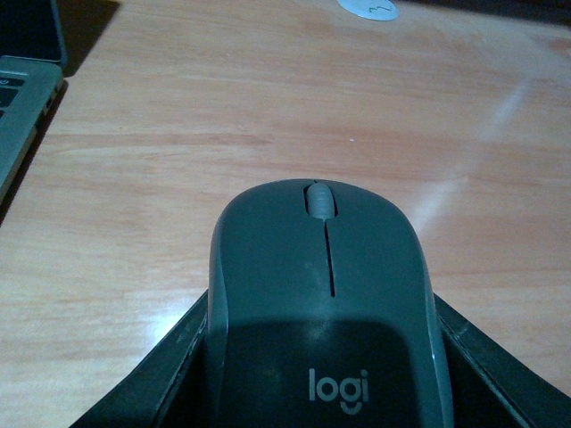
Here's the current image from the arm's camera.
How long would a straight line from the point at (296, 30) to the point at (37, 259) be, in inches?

I get 11.8 in.

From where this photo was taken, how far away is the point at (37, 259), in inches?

That's 5.8 in.

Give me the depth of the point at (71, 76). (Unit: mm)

The camera is 236 mm from the point at (71, 76).

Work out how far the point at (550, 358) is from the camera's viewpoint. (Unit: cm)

15.7 cm.

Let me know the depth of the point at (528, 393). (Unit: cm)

Close to 6.2 cm.

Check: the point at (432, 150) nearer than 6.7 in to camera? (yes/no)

No

